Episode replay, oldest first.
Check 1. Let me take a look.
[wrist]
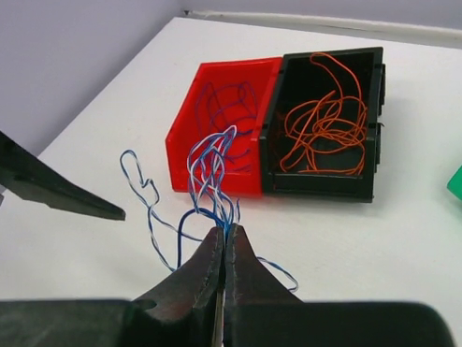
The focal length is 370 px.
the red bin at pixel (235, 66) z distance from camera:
50 centimeters
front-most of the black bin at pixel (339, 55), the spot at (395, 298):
The spot at (395, 298)
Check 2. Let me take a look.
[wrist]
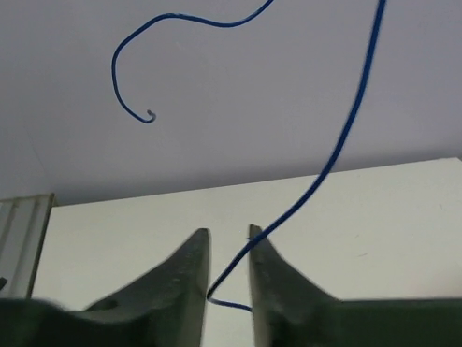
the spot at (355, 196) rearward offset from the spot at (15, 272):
13 centimeters
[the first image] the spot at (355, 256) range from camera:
37 centimeters
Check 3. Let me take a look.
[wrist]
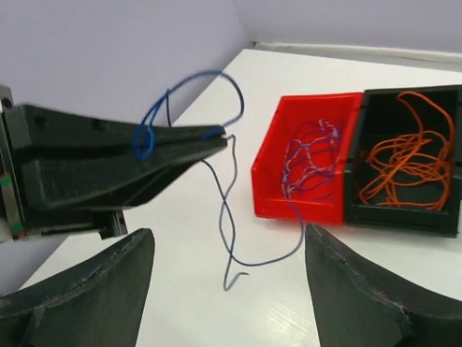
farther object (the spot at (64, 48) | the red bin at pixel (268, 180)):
The spot at (64, 48)
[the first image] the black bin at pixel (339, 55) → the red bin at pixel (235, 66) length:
14 centimeters
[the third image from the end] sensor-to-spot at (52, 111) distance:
69 centimeters
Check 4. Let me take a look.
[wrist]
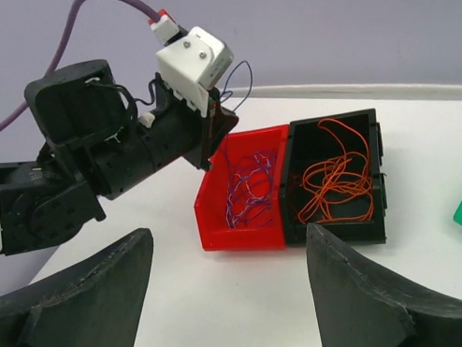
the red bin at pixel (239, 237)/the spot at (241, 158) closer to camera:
The red bin at pixel (239, 237)
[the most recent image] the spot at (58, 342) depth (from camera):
7 centimeters
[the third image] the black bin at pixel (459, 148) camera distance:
38 centimeters
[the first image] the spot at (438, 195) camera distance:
37 centimeters
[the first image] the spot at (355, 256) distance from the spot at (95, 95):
60 centimeters
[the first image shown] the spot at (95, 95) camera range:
75 centimeters
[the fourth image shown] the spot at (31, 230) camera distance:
29 centimeters
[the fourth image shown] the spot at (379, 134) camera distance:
47 centimeters
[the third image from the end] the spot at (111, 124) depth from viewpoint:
51 centimeters
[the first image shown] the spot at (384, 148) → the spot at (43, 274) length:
47 centimeters
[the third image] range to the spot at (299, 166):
55 centimeters
